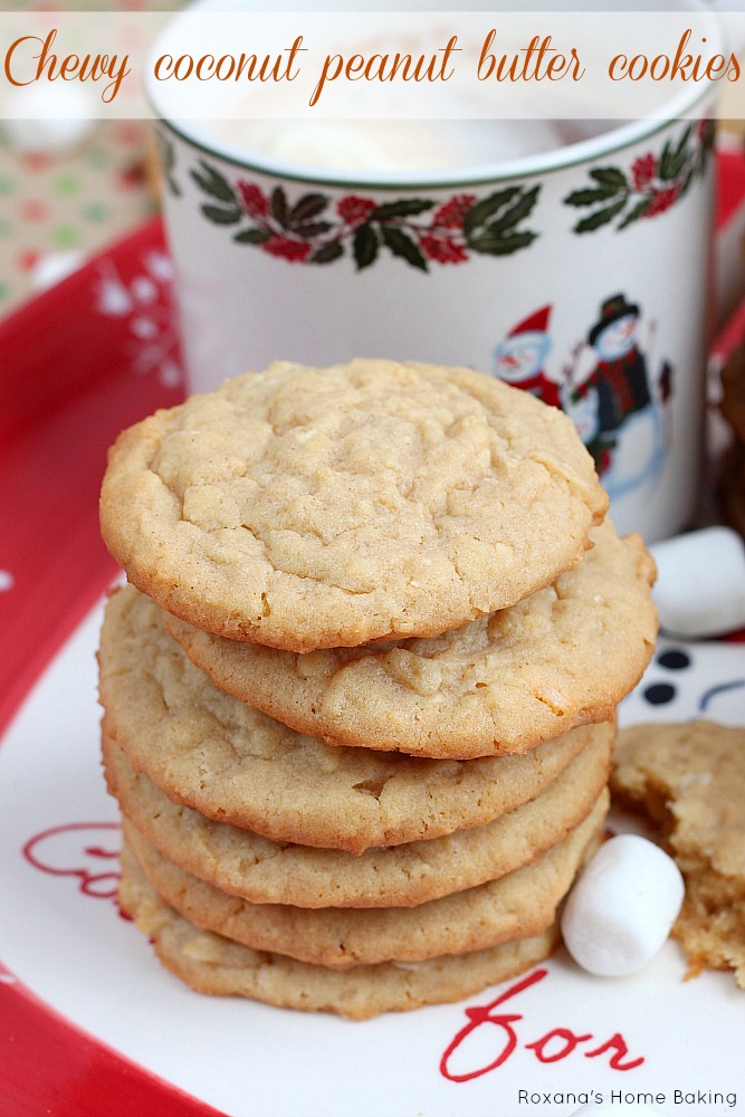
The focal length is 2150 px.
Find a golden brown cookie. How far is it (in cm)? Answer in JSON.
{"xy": [366, 870], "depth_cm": 28.2}
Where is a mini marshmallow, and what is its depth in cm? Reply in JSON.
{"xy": [622, 907], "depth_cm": 29.3}
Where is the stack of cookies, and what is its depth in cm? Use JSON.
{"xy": [363, 681], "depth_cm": 27.0}
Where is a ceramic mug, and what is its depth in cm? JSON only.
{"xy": [473, 280], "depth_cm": 33.2}
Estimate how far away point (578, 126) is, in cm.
35.9
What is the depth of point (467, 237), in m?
0.327
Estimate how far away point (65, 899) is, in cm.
31.4
